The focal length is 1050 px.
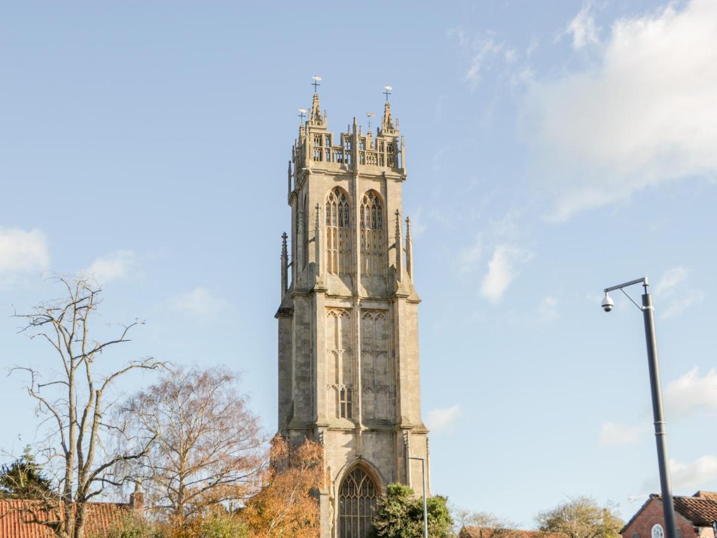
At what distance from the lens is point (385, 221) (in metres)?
68.7

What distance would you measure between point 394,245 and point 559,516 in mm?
24830

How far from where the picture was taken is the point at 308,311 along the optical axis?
2594 inches

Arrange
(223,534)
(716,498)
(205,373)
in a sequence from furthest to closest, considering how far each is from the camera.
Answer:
(716,498) → (205,373) → (223,534)

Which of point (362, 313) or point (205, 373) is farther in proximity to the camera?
point (362, 313)

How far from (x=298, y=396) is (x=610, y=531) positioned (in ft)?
83.0

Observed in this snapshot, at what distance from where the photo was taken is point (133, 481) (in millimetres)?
30594

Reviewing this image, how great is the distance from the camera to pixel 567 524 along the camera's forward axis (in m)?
74.4

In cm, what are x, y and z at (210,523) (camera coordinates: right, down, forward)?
(-611, 1048, 4316)

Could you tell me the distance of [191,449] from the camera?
4800 cm

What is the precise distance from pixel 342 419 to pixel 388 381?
3.88 m

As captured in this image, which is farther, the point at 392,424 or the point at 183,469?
the point at 392,424

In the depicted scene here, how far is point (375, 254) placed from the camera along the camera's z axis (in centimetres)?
6812

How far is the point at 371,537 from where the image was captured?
192ft

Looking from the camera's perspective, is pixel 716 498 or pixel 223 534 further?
pixel 716 498

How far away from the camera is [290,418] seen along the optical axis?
6562cm

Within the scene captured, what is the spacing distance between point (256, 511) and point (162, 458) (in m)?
6.05

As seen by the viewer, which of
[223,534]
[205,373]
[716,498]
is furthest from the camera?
[716,498]

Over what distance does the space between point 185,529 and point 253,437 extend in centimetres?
673

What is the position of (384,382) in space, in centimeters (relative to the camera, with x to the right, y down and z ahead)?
(164, 712, 6544)

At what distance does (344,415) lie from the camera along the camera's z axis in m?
64.1

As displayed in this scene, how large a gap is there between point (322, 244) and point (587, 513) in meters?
28.4

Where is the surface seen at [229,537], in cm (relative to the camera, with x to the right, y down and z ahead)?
(-525, 1097, 4275)
